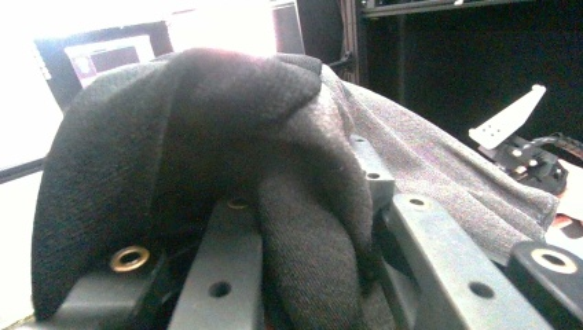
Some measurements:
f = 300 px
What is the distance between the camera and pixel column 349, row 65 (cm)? 152.2 cm
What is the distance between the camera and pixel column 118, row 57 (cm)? 146.3 cm
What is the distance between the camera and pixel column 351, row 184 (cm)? 7.1 cm
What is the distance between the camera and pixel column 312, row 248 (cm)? 6.8 cm
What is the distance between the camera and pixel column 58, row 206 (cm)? 6.3 cm
